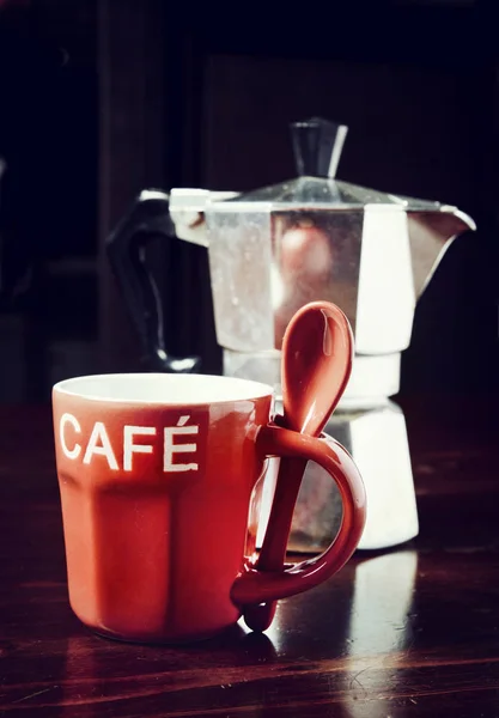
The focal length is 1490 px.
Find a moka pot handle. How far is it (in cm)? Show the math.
Pixel: (144, 281)
Opposite edges: (137, 198), (158, 370)
Size in the image = sqrt((158 - 137)**2 + (370 - 198)**2) = 173 px
True size ~ 8.9 cm
Distance from the camera = focal length * true size / size in the image = 1490 * 8.9 / 173 = 76.7 cm
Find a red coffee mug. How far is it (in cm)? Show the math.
Pixel: (177, 500)
Opposite edges: (53, 405), (304, 589)
Size in the image = sqrt((304 - 53)**2 + (589 - 405)**2) = 311 px
True size ~ 11.2 cm
Distance from the camera = focal length * true size / size in the image = 1490 * 11.2 / 311 = 53.7 cm
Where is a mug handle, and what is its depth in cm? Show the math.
Pixel: (344, 539)
Opposite edges: (286, 596), (329, 440)
Size in the image = sqrt((329 - 286)**2 + (596 - 440)**2) = 162 px
True size ~ 5.8 cm
Distance from the camera = focal length * true size / size in the image = 1490 * 5.8 / 162 = 53.3 cm
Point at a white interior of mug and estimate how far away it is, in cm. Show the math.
Pixel: (164, 388)
Opposite edges: (54, 388), (272, 390)
Size in the image = sqrt((272 - 54)**2 + (390 - 388)**2) = 218 px
True size ~ 8.7 cm
Distance from the camera = focal length * true size / size in the image = 1490 * 8.7 / 218 = 59.5 cm
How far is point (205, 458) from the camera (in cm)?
53.0
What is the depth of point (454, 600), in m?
0.604
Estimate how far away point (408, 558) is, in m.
0.669
